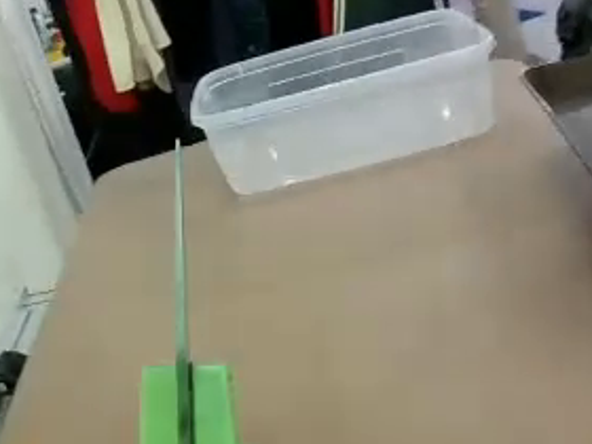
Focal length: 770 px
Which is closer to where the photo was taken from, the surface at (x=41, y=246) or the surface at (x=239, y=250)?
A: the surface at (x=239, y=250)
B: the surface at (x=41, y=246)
A
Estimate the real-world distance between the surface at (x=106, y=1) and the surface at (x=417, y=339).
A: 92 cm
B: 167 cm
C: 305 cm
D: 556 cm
B
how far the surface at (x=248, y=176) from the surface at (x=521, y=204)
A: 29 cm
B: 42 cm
A
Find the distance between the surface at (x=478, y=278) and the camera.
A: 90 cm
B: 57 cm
B
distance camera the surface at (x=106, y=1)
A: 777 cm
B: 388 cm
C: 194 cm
C
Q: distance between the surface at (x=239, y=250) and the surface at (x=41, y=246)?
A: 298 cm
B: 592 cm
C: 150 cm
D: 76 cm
C
